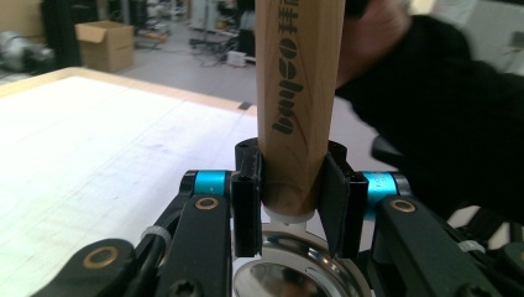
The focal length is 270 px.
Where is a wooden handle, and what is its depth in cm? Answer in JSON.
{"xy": [299, 24], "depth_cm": 7.4}
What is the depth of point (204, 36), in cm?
391.4
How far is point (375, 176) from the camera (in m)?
0.082
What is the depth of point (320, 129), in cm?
8.7
